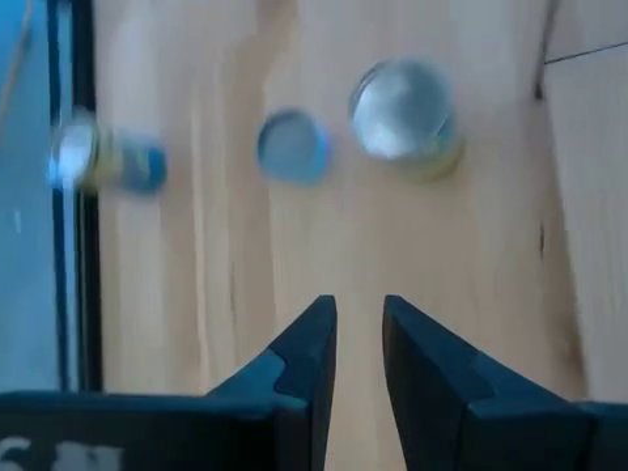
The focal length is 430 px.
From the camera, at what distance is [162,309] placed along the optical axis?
473 mm

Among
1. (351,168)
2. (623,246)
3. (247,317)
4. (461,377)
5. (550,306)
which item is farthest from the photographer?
(247,317)

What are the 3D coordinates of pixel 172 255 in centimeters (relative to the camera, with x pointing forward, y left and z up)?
(47.2, 15.8, -2.3)

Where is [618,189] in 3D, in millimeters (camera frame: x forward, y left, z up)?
(268, -196, 30)

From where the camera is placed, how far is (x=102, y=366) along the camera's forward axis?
50.5cm

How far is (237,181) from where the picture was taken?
443mm

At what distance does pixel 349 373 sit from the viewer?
38.1cm

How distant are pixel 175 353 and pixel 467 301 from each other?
31.0cm

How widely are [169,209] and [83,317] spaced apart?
0.172 metres

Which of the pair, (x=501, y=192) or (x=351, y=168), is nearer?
(x=501, y=192)

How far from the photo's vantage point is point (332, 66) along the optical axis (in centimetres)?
40.6

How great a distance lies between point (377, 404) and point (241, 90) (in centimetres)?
33.8

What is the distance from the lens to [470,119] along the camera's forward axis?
352mm

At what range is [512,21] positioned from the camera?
34.3 centimetres

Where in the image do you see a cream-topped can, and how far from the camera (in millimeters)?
[404, 111], 277 millimeters

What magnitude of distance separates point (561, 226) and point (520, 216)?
3.0 centimetres

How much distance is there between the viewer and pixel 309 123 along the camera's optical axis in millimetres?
384

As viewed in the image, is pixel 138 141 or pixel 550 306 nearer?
pixel 550 306
